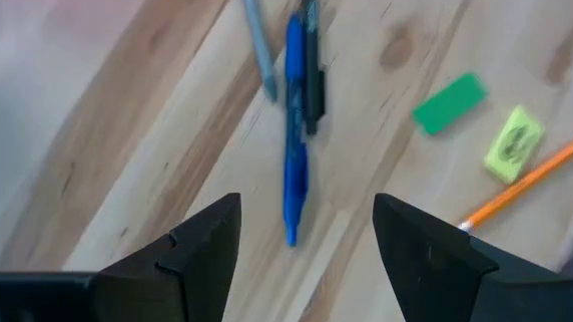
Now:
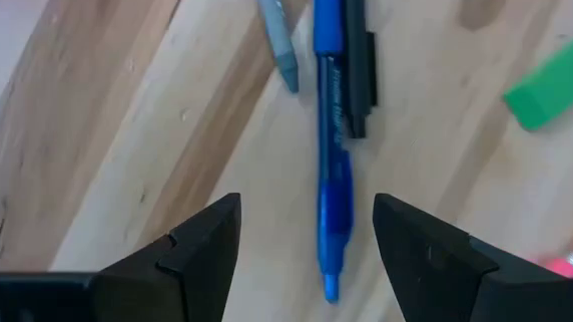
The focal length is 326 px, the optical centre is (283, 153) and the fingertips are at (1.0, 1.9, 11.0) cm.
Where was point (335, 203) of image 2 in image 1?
[295, 175]
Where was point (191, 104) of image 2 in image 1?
[203, 108]
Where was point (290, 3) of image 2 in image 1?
[274, 44]
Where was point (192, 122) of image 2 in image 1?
[203, 119]
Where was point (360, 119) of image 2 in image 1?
[313, 123]
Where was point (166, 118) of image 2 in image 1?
[185, 117]
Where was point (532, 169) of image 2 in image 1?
[432, 162]
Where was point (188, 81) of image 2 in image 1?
[203, 92]
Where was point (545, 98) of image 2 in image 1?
[439, 115]
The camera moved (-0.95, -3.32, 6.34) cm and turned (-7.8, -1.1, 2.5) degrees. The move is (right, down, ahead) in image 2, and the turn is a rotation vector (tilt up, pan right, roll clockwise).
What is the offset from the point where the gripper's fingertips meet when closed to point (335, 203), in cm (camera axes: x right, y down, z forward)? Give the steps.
Same point in image 1: (295, 175)
Lens distortion: small
Without the rotation = (295, 175) rotated by (7.8, 1.1, -2.5) degrees = (301, 130)
Disparity in y = 130 - 203 = -73 px
Pixels from centre = 130 - 153 = -23 px
Depth = (focal length · move down - pixels from centre · move ahead) / disparity = (326 · (-3.32) - (-23) · 6.34) / (-73) = (-1082.32 - (-145.82)) / (-73) = -936.5 / (-73) = 12.8 cm
Right of the camera = (x - centre x) · depth / focal length = (335 - 283) · 12.8 / 326 = 2.0 cm
Down from the camera = (y - centre y) · depth / focal length = (203 - 153) · 12.8 / 326 = 2.0 cm
From the fingertips = (right, down, depth) - fingertips = (2.0, 2.0, 12.8) - (1.0, 1.9, 11.0) = (1.0, 0.1, 1.8) cm
Between the fingers? no
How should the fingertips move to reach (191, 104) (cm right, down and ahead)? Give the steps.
Same point in image 1: (203, 108)
Lens distortion: small
Without the rotation = (203, 108) rotated by (7.8, 1.1, -2.5) degrees = (205, 65)
Disparity in y = 65 - 104 = -39 px
Pixels from centre = 65 - 153 = -88 px
Depth = (focal length · move down - pixels from centre · move ahead) / disparity = (326 · (-3.32) - (-88) · 6.34) / (-39) = (-1082.32 - (-557.92)) / (-39) = -524.4 / (-39) = 13.4 cm
Right of the camera = (x - centre x) · depth / focal length = (191 - 283) · 13.4 / 326 = -3.8 cm
Down from the camera = (y - centre y) · depth / focal length = (104 - 153) · 13.4 / 326 = -2.0 cm
From the fingertips = (right, down, depth) - fingertips = (-3.8, -2.0, 13.4) - (1.0, 1.9, 11.0) = (-4.8, -3.9, 2.4) cm
Between the fingers? no
